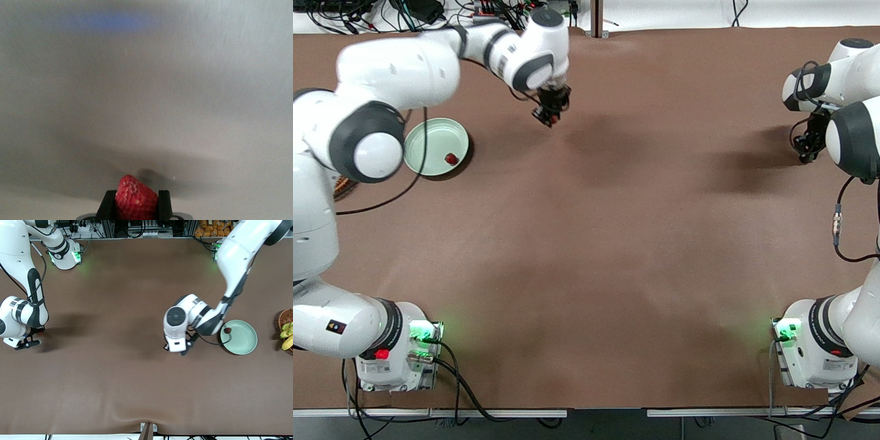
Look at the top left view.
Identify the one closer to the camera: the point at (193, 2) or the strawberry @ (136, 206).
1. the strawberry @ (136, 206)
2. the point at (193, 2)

2. the point at (193, 2)

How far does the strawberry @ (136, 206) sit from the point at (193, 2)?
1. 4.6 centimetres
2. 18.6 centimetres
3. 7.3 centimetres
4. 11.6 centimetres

4. 11.6 centimetres

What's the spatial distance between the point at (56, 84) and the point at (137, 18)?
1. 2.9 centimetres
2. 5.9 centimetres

2. 5.9 centimetres

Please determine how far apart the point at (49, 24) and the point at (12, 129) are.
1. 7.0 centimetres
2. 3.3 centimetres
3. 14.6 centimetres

1. 7.0 centimetres

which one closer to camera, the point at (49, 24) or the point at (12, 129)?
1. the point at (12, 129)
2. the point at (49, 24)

2. the point at (49, 24)

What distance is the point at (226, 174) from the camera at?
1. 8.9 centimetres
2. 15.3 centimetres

2. 15.3 centimetres

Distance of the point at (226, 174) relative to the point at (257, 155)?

2.5 centimetres

